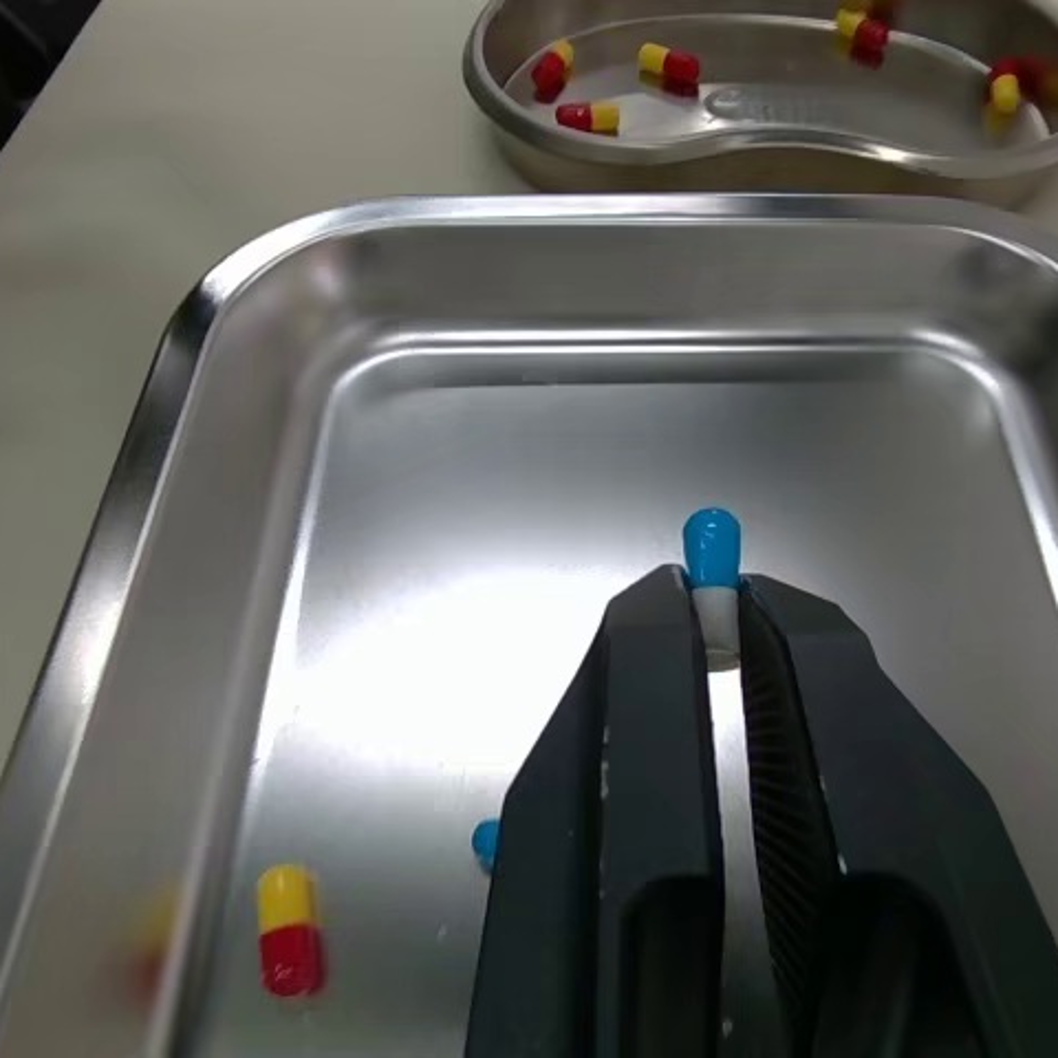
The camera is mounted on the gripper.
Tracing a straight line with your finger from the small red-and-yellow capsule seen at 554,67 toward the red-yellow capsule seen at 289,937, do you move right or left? left
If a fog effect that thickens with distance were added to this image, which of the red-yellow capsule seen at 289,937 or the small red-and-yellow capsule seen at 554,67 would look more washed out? the small red-and-yellow capsule
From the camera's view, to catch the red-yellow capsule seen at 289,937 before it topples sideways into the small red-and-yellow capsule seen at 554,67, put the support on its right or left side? right
